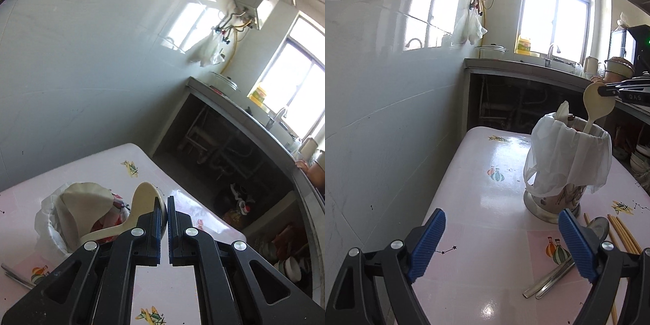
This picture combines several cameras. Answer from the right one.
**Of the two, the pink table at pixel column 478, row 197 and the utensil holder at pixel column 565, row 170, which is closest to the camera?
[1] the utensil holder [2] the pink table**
1

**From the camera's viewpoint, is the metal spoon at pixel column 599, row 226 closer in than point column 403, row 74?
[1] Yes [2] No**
1

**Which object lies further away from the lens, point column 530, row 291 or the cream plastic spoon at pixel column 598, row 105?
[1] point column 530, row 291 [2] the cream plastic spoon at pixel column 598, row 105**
2

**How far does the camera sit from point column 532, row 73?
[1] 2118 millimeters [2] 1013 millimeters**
2

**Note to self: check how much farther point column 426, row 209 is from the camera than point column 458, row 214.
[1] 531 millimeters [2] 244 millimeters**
1

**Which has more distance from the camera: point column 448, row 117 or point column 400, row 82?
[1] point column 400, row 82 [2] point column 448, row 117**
2

